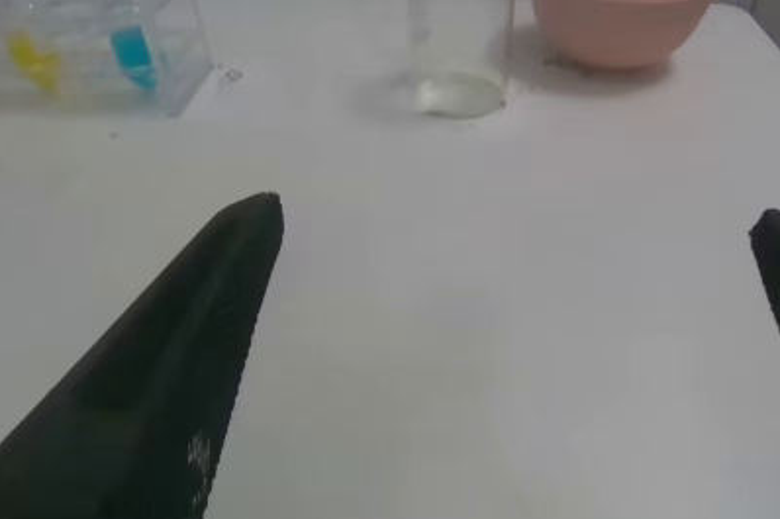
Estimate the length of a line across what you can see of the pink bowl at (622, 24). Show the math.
Actual size ~ 12.7 cm
Edges: (534, 3), (708, 3)
Apparent size = 708 - 534 = 174 px
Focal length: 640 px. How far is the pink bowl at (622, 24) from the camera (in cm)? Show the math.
Depth = focal length * actual size / apparent size = 640 * 12.7 / 174 = 46.7 cm
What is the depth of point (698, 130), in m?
0.45
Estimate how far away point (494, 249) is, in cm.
35.3
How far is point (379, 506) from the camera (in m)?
0.24
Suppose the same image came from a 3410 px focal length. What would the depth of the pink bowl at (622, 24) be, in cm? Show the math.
Depth = focal length * actual size / apparent size = 3410 * 12.7 / 174 = 248.9 cm
